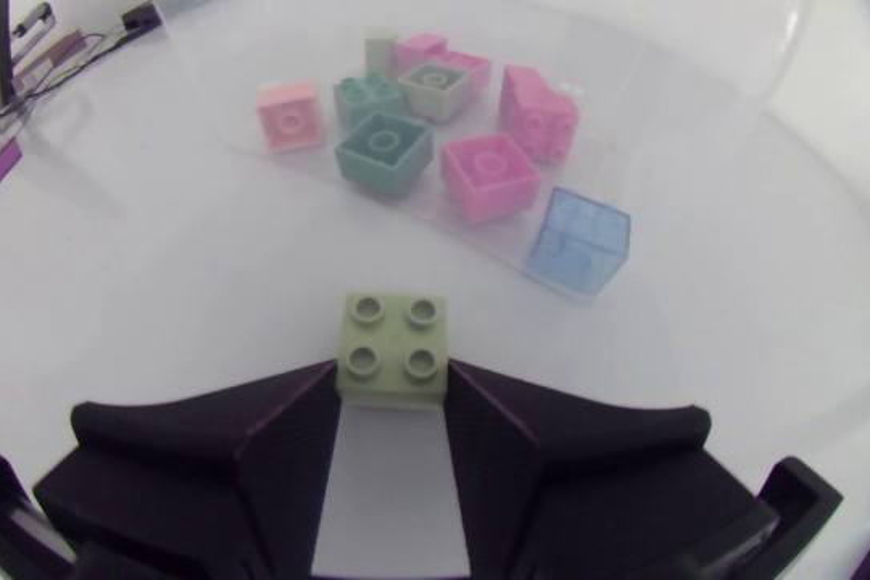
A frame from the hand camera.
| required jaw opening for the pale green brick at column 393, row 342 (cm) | 3.0 |
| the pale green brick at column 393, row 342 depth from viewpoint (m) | 0.102 |
